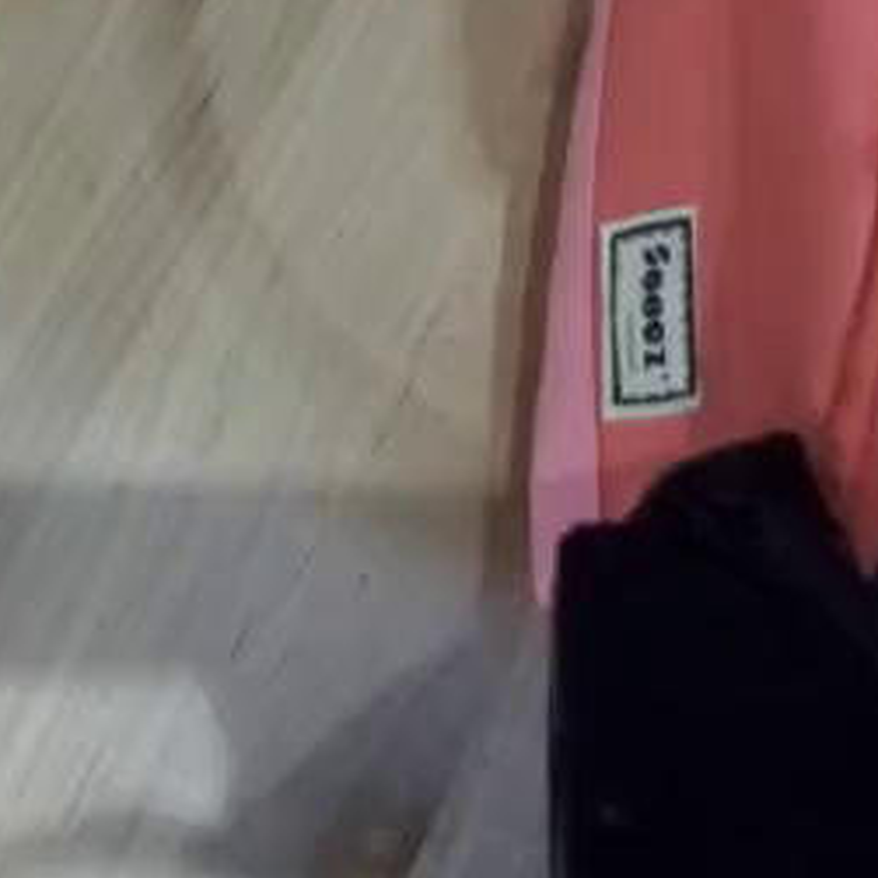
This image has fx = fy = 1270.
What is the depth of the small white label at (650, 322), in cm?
21.7
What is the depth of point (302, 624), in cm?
24.1
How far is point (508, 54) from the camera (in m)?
0.28
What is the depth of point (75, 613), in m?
0.23
